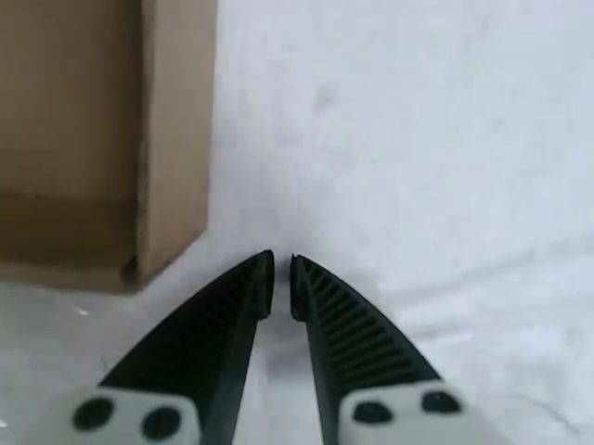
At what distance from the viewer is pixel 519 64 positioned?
127 millimetres

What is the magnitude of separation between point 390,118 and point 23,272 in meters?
0.10

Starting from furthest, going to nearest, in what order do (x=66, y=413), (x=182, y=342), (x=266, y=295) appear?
(x=266, y=295), (x=182, y=342), (x=66, y=413)

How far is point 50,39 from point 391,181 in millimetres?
115

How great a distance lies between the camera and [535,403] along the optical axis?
0.462 ft

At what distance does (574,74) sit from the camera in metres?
0.13

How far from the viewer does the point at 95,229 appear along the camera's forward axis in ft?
0.38

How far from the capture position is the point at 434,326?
138 mm

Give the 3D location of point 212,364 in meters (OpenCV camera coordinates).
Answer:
(-0.019, 0.030, 0.088)

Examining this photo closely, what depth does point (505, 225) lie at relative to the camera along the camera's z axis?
0.13 m

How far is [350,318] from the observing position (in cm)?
10.6

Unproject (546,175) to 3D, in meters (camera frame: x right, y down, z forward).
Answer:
(0.076, -0.015, 0.131)

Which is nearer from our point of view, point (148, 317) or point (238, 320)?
point (238, 320)

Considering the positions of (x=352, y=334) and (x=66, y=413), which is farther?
(x=352, y=334)

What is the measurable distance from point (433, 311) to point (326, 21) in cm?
9.6

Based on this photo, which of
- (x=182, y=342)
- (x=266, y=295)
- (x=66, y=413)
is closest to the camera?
(x=66, y=413)

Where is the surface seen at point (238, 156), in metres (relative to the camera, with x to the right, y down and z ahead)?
(-0.021, -0.021, 0.134)

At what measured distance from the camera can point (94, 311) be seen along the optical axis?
0.14 m

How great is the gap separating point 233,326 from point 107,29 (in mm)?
100

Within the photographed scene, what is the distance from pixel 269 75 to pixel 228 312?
0.239 ft

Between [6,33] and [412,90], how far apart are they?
0.418 ft

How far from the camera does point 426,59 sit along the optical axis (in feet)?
0.41

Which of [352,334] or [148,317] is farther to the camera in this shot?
[148,317]
